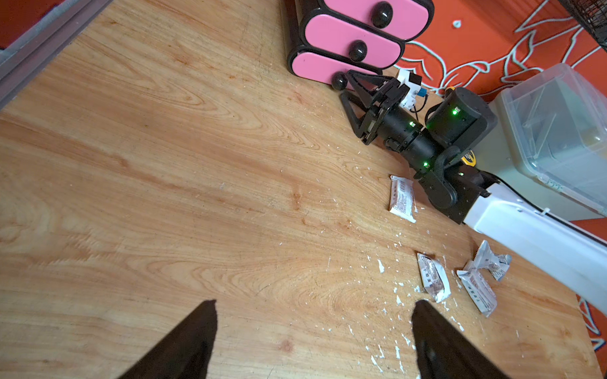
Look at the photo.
**Question:** At what distance from the camera does the spot at (71,300) appear in inches?
**Answer:** 8.3in

**Question:** At what distance from the camera does the spot at (532,83) appear in inches?
**Answer:** 19.6in

**Question:** At what distance from the camera does the spot at (453,204) appear in inches?
**Answer:** 12.7in

**Question:** At what distance from the camera does the spot at (131,137) appear in inches?
**Answer:** 10.7in

**Question:** At what distance from the camera does the spot at (288,268) appear in inches?
**Answer:** 11.5in

